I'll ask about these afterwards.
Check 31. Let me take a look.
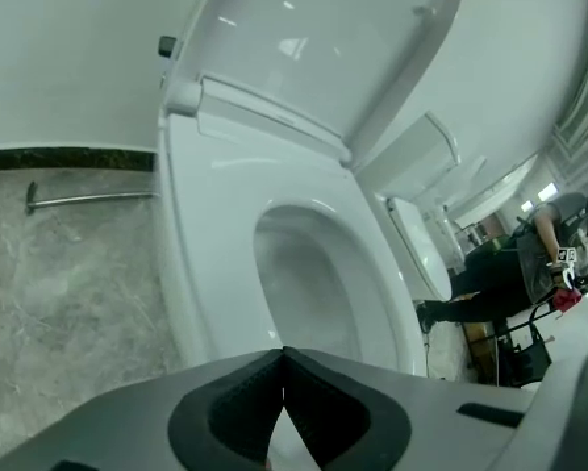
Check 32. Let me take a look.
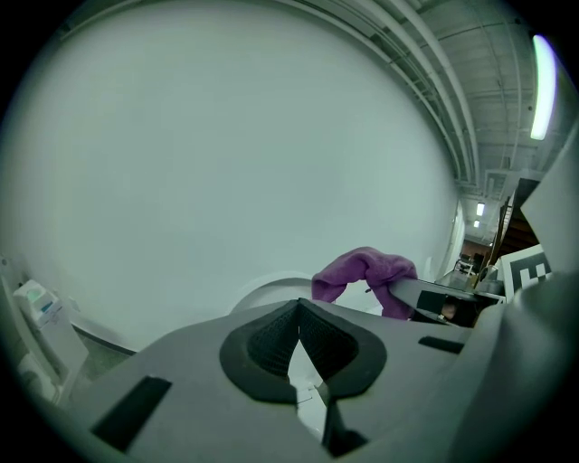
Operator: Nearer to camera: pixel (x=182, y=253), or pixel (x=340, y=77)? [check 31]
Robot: pixel (x=182, y=253)
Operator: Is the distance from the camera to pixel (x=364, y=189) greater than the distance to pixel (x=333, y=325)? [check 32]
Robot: yes
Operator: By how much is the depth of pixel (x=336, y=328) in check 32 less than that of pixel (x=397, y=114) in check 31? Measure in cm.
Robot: 29.9 centimetres
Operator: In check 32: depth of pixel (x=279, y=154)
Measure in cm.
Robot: 40.4 centimetres
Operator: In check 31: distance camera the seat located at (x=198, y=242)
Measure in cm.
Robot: 15.8 centimetres
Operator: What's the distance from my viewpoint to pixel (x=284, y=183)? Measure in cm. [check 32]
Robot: 41.3 centimetres
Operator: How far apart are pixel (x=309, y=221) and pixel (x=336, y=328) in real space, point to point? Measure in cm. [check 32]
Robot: 39.9 centimetres
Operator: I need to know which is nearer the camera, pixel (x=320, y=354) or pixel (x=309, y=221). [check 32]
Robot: pixel (x=320, y=354)
